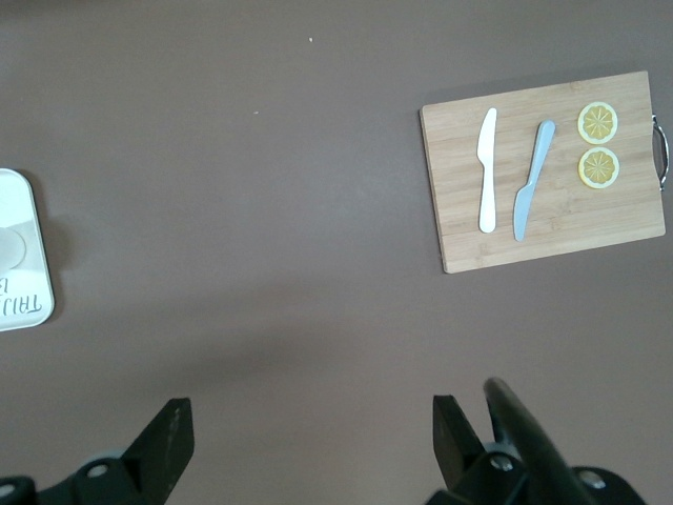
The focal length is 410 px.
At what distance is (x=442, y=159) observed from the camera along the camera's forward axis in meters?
0.575

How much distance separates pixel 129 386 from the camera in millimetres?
586

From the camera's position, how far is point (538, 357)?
60.7 cm

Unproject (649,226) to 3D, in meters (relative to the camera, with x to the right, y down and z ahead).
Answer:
(0.458, -0.040, 0.594)

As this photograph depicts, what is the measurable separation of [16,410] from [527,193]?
2.624 ft

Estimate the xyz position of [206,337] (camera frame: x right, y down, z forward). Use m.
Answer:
(-0.191, 0.120, 0.586)

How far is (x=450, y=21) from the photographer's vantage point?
569 mm

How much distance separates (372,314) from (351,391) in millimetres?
120

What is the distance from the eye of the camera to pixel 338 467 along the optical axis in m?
0.607

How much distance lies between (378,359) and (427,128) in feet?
1.110

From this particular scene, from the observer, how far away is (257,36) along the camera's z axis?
56.0 cm

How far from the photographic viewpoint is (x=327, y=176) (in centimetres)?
57.7

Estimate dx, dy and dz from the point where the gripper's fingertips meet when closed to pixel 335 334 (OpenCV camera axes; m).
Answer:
(0.006, 0.056, 0.429)

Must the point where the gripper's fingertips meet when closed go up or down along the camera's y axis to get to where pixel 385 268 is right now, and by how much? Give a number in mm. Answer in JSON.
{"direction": "up", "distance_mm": 39}

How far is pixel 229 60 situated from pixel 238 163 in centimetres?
14.2

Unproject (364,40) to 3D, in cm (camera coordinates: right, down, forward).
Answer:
(3.5, -29.9, 56.6)

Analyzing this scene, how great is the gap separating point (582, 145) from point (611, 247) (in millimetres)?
158

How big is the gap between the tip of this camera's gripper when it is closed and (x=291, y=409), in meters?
0.470

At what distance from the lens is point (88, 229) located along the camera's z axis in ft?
1.866

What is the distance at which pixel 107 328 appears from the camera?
0.579 metres

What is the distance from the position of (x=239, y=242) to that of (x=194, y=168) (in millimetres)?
120

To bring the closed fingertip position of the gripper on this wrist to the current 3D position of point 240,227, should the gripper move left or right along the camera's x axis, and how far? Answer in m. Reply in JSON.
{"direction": "left", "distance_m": 0.129}
